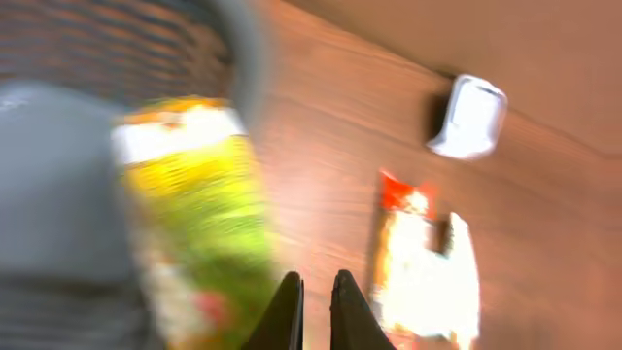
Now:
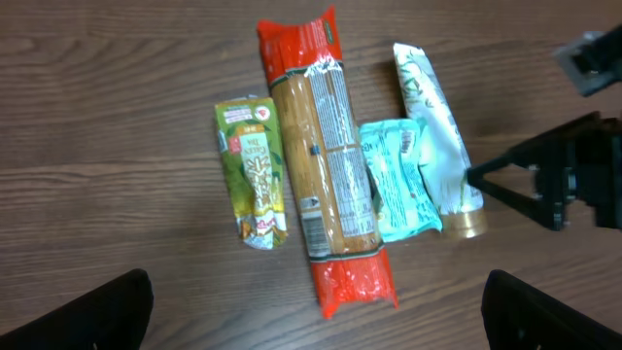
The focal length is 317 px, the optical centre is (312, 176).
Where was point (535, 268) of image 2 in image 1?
out of view
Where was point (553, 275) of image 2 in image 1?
out of view
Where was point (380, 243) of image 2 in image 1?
[425, 335]
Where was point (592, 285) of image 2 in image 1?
out of view
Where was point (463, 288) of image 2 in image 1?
out of view
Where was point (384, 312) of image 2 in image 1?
out of view
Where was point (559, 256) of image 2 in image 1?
out of view
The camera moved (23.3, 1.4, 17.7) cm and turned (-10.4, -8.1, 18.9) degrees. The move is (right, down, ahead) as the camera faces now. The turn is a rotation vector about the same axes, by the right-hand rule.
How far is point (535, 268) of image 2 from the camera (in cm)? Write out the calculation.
In image 1: out of view, so can't triangulate
Depth ≈ 38.4 cm
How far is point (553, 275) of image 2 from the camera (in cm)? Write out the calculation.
In image 1: out of view, so can't triangulate
Depth ≈ 38.8 cm
